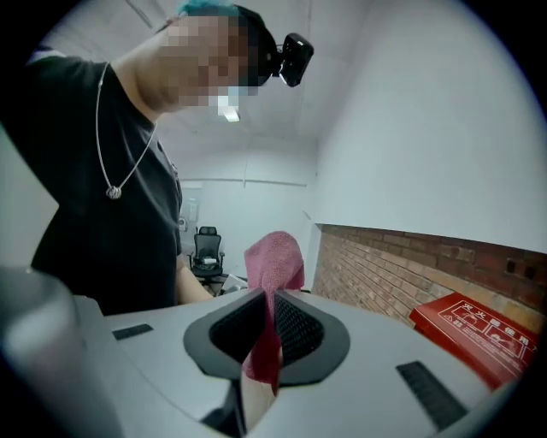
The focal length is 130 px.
camera depth of the cloth @ (273,257): 0.4 ft
camera-to-surface at (205,127) distance: 7.6 ft
the surface at (369,211) or the surface at (309,226) in front: the surface at (369,211)
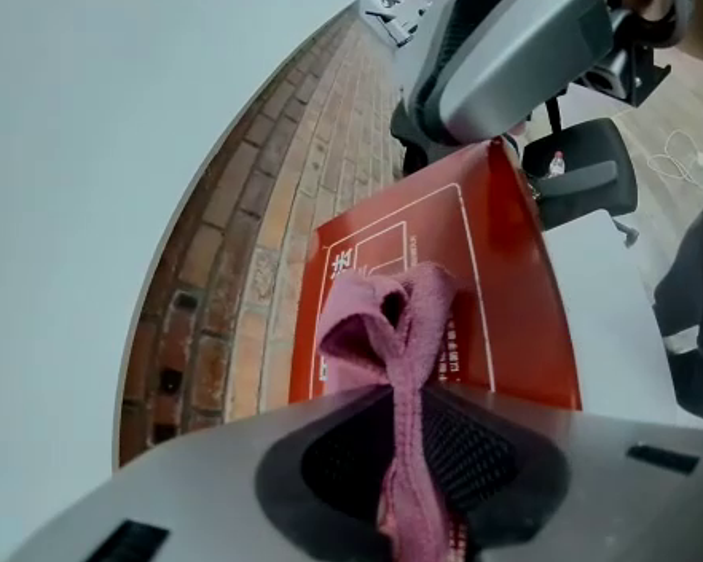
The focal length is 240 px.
camera depth of the red panel @ (509,284): 0.3 ft
camera-to-cloth @ (402,331) distance: 0.4 ft
the surface at (313,413) or the surface at (185,336) in front: the surface at (313,413)
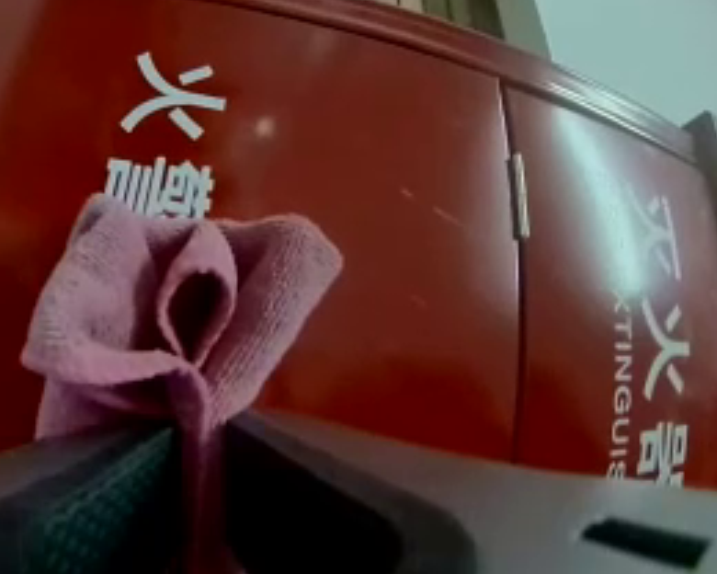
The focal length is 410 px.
camera depth of the pink cloth @ (177,315): 0.3 ft
camera-to-surface at (227,120) distance: 0.4 ft
the surface at (188,558) or the surface at (453,37) in front: the surface at (188,558)
